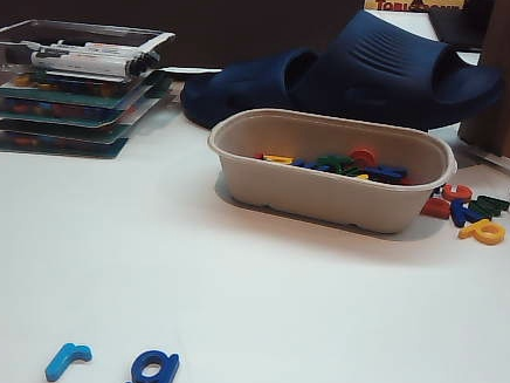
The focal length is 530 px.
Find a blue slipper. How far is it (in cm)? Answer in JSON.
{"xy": [380, 73], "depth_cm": 46.8}
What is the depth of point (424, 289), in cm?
35.2
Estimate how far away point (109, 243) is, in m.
0.388
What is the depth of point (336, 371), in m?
0.290
